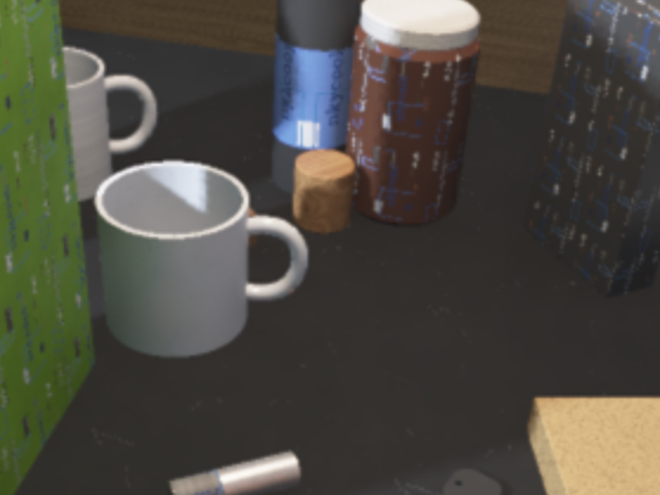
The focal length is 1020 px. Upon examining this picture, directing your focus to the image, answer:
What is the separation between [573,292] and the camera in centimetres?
69.5

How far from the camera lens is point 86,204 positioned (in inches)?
29.59

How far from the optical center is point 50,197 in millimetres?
506

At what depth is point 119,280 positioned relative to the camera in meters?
0.592

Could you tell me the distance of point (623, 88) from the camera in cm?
64.0

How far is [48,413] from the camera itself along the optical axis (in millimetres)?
540

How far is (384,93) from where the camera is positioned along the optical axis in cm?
69.9

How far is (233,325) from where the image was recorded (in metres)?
0.622

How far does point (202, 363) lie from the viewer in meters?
0.606
